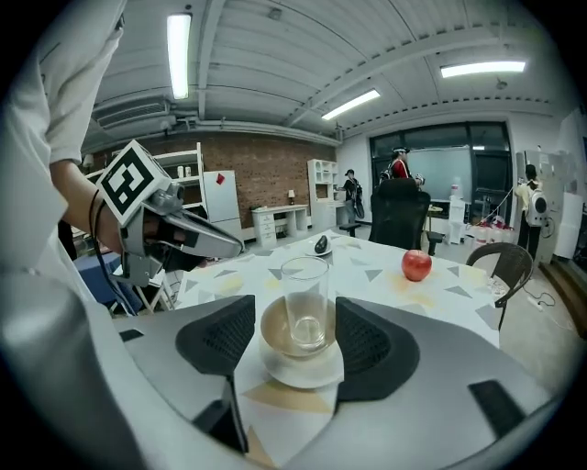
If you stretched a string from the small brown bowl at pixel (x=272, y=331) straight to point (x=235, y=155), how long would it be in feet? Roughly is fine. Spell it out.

eleven feet

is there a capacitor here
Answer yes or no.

no

